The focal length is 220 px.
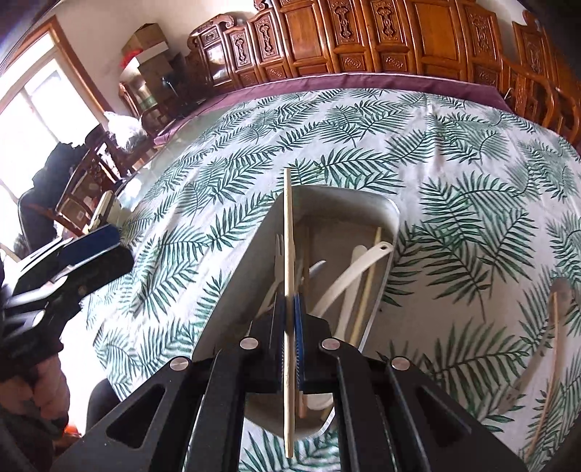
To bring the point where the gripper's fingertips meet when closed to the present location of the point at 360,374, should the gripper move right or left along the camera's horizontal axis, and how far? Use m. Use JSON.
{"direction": "right", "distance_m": 0.023}

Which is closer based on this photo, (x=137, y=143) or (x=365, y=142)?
(x=365, y=142)

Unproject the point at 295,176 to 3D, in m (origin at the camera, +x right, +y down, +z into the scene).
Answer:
(0.010, -0.102, 0.321)

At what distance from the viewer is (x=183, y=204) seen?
0.386 meters

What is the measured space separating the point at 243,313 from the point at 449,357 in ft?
0.648

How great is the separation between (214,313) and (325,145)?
1.013 feet

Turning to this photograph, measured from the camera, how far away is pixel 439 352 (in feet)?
0.477

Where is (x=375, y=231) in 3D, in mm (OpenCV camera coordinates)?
(90, -15, 221)

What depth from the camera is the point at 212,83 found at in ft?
4.341

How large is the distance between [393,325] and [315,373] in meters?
0.136

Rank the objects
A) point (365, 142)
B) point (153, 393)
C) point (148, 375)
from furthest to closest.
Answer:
point (365, 142) > point (148, 375) > point (153, 393)

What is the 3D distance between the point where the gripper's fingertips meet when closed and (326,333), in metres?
0.041

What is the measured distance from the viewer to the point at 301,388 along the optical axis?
6.8cm

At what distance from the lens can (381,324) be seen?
0.179 metres

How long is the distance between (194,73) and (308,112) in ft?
5.269

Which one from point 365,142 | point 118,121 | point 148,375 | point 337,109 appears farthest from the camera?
point 118,121

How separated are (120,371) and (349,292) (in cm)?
35.3

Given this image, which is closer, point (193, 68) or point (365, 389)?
point (365, 389)

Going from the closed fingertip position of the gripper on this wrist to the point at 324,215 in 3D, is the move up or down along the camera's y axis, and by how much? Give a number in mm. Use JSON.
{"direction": "up", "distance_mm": 69}

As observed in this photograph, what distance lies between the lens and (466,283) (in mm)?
165

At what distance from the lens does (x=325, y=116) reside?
408 mm

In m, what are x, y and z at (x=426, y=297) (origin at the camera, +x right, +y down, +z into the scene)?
(0.127, 0.049, 0.175)

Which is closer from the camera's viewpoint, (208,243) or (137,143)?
(208,243)

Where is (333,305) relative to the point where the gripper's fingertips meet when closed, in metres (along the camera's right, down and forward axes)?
(0.040, 0.020, 0.073)

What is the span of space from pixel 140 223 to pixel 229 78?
1.406 m

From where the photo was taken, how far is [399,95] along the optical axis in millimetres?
387

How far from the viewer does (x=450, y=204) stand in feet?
0.700
